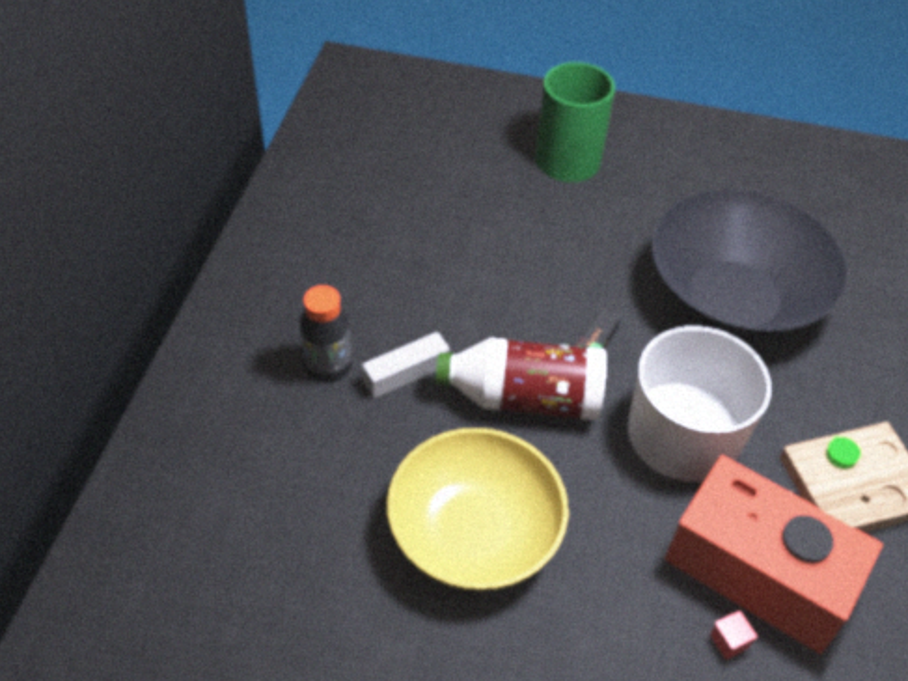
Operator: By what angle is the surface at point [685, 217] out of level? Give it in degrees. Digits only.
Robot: 55
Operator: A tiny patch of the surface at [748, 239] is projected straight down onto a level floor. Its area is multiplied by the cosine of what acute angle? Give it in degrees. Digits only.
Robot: 44
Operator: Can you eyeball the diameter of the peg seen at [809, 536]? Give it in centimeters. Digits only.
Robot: 4
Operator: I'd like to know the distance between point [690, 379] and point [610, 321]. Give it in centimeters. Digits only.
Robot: 9
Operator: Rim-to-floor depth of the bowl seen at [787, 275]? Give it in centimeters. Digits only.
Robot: 6
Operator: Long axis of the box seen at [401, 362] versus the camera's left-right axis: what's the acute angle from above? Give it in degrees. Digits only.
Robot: 30
